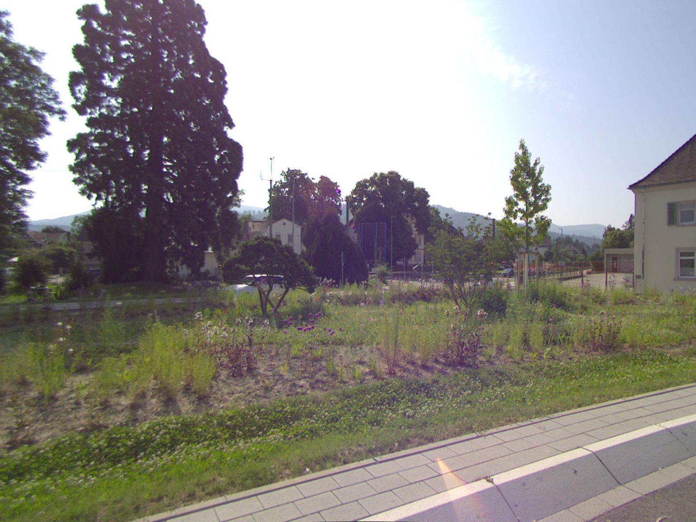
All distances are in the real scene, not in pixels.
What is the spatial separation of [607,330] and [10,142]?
2949cm

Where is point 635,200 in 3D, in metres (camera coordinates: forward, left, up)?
(34.49, -23.88, 4.82)

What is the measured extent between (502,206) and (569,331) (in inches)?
411

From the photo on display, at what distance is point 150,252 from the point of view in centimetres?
3464

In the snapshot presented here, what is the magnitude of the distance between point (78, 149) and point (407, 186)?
56.6 m

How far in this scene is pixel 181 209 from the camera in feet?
110

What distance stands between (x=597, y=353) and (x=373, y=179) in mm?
72934

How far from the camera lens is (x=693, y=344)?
763 centimetres

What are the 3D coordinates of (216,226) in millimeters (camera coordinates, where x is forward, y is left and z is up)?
(37689, 11303, 2840)

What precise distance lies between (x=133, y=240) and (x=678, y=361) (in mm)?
37768

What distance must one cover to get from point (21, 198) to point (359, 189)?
58.6m

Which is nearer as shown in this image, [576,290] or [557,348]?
[557,348]

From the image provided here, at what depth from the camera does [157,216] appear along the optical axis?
107ft

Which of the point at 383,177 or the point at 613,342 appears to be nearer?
the point at 613,342

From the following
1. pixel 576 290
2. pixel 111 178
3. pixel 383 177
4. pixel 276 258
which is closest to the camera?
pixel 276 258

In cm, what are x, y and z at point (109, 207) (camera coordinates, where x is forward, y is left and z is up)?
(3567, 1924, 419)

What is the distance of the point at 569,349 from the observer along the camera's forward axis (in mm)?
7244

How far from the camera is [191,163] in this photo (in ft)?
122

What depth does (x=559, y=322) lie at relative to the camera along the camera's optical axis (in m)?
9.11

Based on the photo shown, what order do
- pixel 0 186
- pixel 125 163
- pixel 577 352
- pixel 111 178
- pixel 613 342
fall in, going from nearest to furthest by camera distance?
pixel 577 352 < pixel 613 342 < pixel 0 186 < pixel 125 163 < pixel 111 178

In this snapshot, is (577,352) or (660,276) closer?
(577,352)

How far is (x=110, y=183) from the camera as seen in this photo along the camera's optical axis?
3538 centimetres

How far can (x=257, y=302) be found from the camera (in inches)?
543
